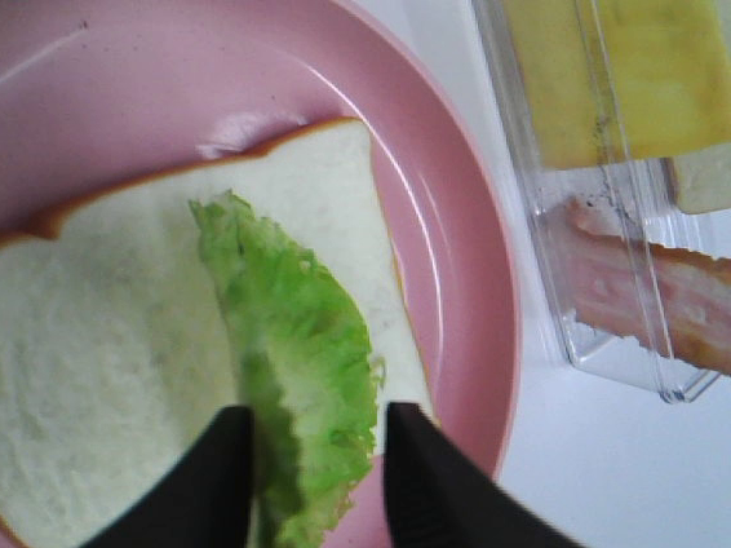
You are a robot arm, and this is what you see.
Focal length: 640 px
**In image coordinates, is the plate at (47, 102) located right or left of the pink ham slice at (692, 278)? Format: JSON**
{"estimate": "left"}

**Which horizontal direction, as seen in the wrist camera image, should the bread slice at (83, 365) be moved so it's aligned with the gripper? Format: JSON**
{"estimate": "right"}

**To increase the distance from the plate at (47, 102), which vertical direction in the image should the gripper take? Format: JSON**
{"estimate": "down"}

